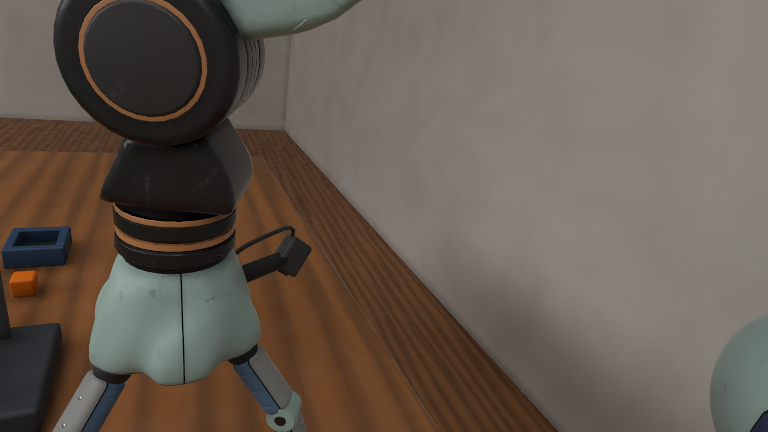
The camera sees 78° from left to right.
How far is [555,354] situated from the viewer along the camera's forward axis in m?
1.533

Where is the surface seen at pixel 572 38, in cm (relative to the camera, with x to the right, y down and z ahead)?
(56.7, -53.4, 143.2)

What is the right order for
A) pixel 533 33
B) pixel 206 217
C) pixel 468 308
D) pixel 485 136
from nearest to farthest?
pixel 206 217 → pixel 533 33 → pixel 485 136 → pixel 468 308

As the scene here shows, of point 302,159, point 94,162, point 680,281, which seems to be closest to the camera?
point 94,162

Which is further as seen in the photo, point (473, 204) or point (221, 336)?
point (473, 204)

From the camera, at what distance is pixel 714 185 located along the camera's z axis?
1.082 metres

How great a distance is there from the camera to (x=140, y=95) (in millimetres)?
190

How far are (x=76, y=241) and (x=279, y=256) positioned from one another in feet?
1.907

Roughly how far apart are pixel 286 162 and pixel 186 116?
3.566m

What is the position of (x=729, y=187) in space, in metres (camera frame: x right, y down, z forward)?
(0.765, -0.063, 1.054)

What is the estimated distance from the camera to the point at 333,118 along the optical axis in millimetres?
3337

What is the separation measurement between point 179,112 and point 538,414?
1.674 meters

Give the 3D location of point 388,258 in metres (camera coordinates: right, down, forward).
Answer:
(0.023, 0.220, 2.463)

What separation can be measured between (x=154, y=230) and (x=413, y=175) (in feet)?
7.007

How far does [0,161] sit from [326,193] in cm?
224.4

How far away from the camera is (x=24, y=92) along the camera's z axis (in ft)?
11.908

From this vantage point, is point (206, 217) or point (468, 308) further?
point (468, 308)

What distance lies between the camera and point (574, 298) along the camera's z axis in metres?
1.456

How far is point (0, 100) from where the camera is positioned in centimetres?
359.0

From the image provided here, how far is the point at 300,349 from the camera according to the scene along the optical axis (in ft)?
1.939

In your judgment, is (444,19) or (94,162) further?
(444,19)

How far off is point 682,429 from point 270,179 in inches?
46.19

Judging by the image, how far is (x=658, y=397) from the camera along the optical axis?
1220mm
